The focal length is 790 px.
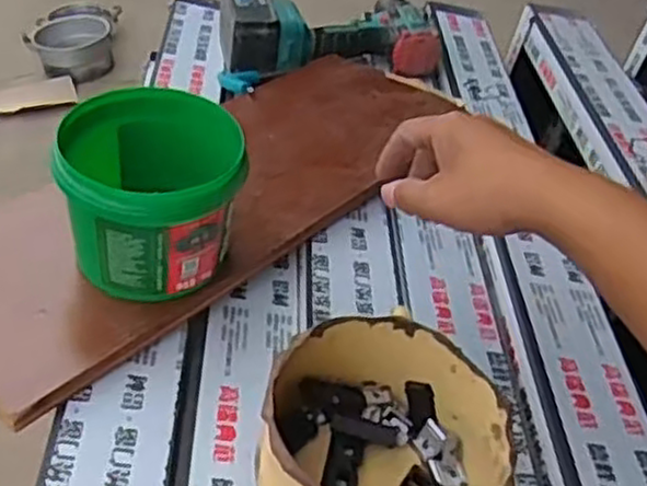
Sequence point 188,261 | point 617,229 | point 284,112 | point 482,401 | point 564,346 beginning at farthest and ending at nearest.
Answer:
point 284,112
point 564,346
point 188,261
point 482,401
point 617,229

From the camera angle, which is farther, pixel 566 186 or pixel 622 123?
pixel 622 123

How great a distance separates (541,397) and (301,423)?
0.183m

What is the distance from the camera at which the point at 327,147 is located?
28.62 inches

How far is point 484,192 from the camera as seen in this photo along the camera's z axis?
0.480 metres

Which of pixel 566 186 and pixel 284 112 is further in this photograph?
pixel 284 112

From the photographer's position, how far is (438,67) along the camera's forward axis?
0.933m

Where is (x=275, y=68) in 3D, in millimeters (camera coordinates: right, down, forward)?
(-53, -192, 862)

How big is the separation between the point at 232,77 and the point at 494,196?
16.96 inches

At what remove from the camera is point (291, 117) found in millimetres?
748

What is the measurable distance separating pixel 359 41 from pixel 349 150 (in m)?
0.213

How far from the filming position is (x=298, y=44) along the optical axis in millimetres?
859

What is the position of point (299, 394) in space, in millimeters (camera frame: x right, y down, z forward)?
(-16, 99, 519)

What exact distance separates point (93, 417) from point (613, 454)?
345 millimetres

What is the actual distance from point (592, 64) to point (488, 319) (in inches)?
16.73

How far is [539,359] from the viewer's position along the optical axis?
0.601 m

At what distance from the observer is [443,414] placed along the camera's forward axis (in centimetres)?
52.5

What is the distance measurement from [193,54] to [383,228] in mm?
344

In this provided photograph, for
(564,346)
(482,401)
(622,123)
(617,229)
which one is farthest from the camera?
(622,123)

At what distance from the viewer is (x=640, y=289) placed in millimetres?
421

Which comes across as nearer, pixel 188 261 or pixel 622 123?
pixel 188 261

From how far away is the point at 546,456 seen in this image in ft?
1.821

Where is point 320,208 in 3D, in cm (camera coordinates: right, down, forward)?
(-0.3, -2.9, 65.9)
